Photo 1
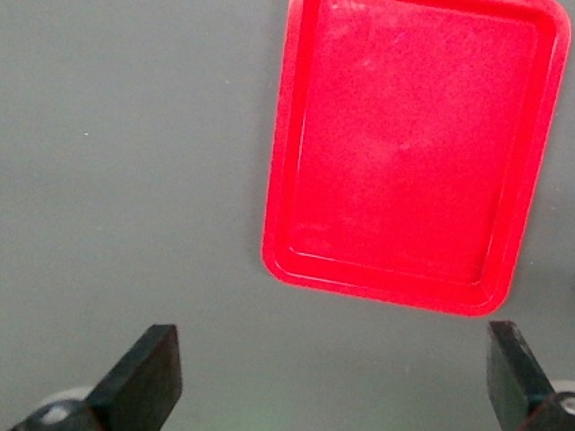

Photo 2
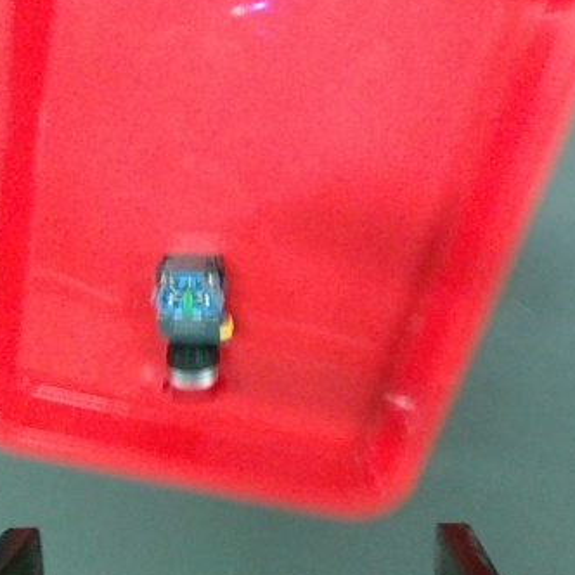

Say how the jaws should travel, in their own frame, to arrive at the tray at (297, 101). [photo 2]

Right: 16 millimeters, then up: 153 millimeters, then forward: 182 millimeters.

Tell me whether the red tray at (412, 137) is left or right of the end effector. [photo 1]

Right.

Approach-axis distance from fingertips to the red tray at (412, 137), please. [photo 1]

About 390 millimeters.

